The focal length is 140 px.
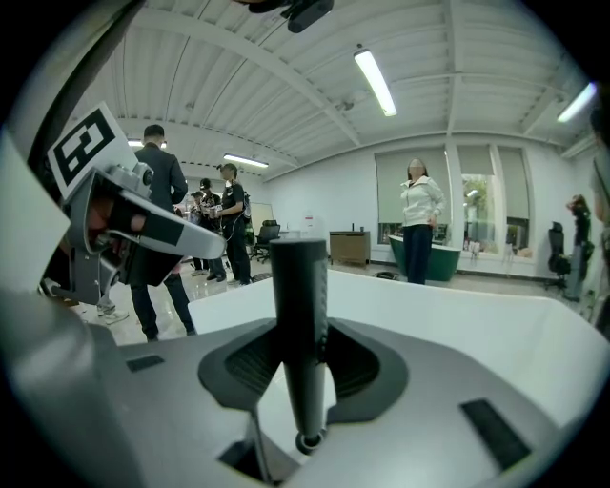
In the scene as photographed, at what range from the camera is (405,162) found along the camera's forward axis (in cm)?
246.7

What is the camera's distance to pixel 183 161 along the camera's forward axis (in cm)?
290.1

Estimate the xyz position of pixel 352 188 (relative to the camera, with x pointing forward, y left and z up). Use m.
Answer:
(3.261, -1.115, 1.394)

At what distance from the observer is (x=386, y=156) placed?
2.694 meters

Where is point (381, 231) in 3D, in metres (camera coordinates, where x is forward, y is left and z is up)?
(3.045, -1.718, 0.334)

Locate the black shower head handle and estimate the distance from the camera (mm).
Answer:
[303, 323], 74 mm

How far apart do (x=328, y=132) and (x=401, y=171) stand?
176.6cm

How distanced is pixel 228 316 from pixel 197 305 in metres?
0.158

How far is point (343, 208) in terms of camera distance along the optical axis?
346.3 centimetres

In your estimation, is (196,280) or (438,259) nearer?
(438,259)

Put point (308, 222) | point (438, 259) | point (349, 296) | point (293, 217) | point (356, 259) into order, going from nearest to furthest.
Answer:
point (349, 296), point (438, 259), point (356, 259), point (308, 222), point (293, 217)

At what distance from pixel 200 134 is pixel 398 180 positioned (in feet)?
13.385

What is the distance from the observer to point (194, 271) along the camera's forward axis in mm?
2649

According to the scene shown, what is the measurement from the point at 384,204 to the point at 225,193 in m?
3.078

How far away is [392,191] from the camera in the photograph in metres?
2.768

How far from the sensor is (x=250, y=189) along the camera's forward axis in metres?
4.572

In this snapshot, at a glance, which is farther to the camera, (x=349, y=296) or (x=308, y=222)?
(x=308, y=222)

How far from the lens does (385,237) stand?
9.902 ft
